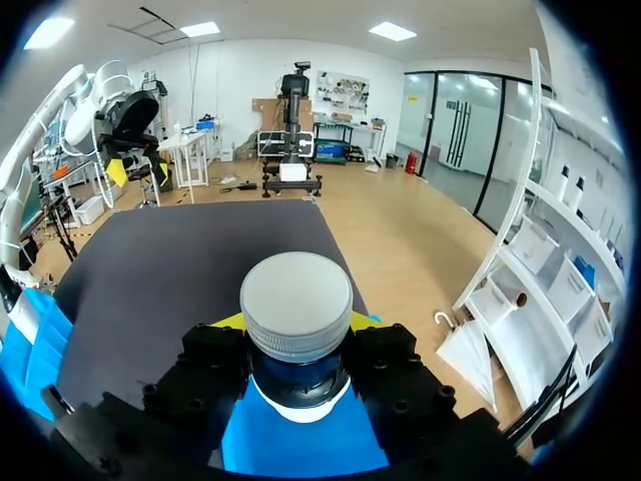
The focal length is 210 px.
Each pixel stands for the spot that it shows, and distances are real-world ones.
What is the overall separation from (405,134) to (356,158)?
4.519ft

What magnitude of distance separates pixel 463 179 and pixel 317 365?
3.79 metres

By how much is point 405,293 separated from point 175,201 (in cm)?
250.5

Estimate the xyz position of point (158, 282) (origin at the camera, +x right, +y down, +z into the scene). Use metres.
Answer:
(-0.276, 0.088, 0.312)

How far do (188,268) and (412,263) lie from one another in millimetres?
1641

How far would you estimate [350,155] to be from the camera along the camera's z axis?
12.943 feet

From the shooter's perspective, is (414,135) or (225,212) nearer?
(225,212)

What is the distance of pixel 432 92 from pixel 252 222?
4.46 meters

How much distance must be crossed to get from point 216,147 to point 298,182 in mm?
2200

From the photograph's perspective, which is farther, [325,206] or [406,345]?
[325,206]

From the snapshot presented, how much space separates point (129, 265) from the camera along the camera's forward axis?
32.7 centimetres

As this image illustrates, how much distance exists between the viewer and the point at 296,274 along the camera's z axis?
0.07m

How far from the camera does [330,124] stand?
360.2 centimetres

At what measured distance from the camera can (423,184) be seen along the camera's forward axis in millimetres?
3274

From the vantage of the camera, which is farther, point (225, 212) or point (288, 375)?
point (225, 212)

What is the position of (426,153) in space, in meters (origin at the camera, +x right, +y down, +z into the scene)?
(2.297, -1.581, 3.478)

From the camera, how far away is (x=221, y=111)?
3254 mm

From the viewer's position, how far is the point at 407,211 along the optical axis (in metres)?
2.34

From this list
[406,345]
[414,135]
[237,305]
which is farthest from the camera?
[414,135]

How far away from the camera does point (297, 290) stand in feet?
0.22

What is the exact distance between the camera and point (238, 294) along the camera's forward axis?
1.053ft

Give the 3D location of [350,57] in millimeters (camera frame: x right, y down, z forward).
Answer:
(832, -3571, 3103)

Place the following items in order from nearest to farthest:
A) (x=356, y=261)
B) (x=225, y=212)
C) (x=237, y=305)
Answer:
(x=237, y=305)
(x=225, y=212)
(x=356, y=261)
